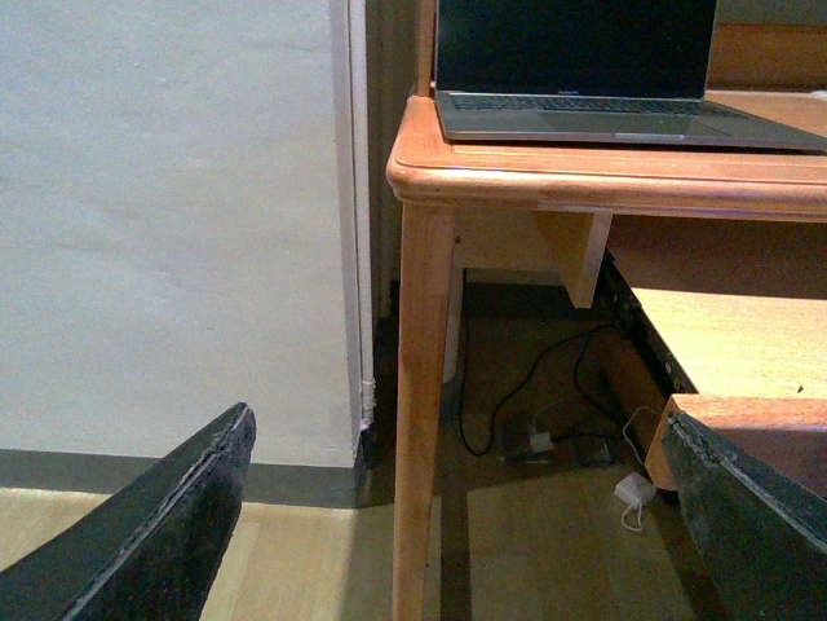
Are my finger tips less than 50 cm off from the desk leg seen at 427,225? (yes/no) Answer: yes
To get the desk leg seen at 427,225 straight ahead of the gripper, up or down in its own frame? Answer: down
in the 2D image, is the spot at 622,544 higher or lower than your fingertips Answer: lower
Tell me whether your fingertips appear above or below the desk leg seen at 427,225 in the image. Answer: below
